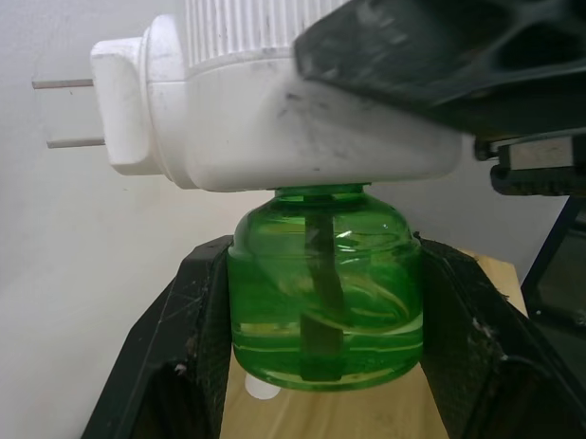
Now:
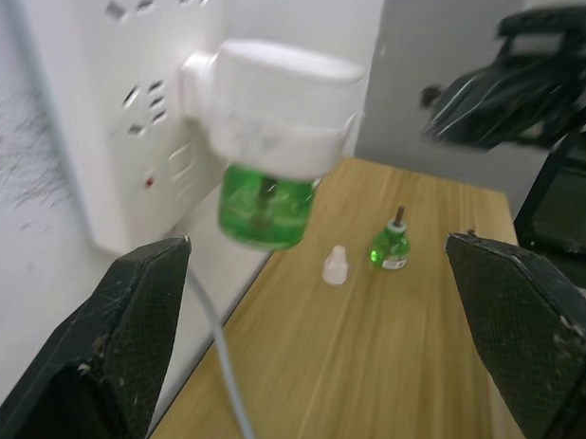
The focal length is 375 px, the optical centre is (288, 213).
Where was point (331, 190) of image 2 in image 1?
hidden
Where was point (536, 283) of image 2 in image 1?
on the gripper
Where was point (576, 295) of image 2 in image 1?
on the gripper
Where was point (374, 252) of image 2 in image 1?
hidden
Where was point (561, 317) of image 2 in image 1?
on the gripper
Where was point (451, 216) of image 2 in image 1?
hidden
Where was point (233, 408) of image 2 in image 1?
out of view
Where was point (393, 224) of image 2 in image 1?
hidden
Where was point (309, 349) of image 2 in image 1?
out of view
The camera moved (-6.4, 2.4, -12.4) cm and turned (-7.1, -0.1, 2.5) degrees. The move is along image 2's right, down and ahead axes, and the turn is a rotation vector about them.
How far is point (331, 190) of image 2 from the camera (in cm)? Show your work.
Same point in image 1: hidden, so can't triangulate
Depth by eye ≈ 57.0 cm
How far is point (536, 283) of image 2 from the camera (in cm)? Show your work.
Same point in image 1: it moves with the camera, so can't triangulate
Depth by eye ≈ 6.9 cm
